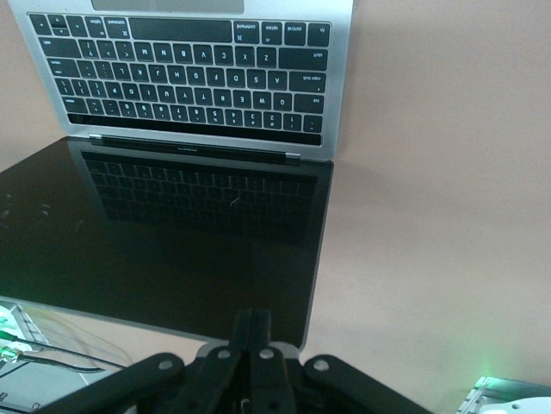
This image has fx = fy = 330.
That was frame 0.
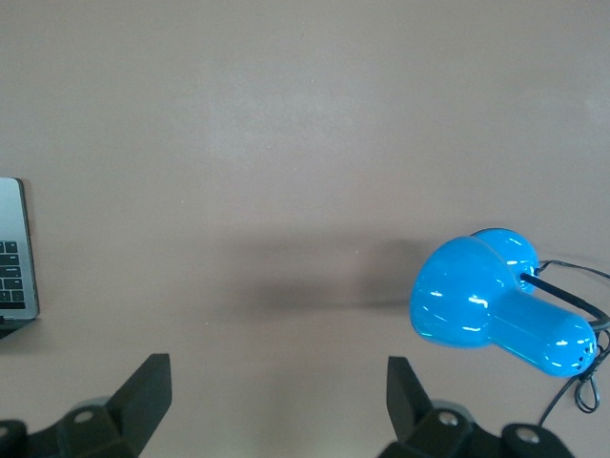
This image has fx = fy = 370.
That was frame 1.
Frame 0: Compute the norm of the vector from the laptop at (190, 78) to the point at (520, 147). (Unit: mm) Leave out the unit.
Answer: 298
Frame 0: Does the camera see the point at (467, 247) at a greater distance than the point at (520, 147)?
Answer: Yes
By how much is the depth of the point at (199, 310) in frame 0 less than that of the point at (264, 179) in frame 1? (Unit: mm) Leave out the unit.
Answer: 357
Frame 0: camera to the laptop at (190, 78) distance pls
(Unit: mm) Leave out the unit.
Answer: 302
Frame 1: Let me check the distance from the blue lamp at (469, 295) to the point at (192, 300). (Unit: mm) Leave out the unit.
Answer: 403
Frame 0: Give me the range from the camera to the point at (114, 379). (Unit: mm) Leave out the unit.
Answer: 100
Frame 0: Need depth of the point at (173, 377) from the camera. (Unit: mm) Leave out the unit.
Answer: 105
